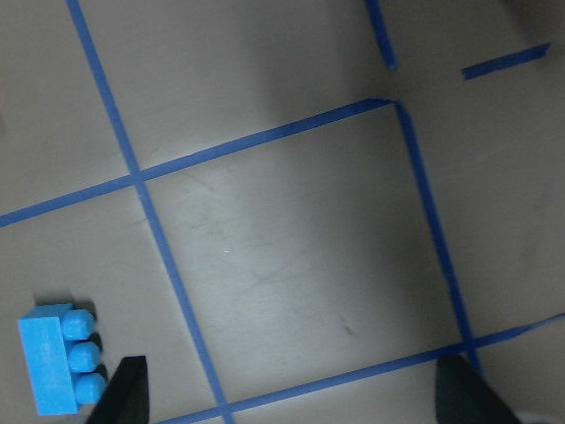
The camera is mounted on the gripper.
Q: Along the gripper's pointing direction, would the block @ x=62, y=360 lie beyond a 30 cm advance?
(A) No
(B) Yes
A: (A)
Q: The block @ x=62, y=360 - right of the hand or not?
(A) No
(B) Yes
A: (A)
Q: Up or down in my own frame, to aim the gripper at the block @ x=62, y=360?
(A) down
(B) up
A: (A)
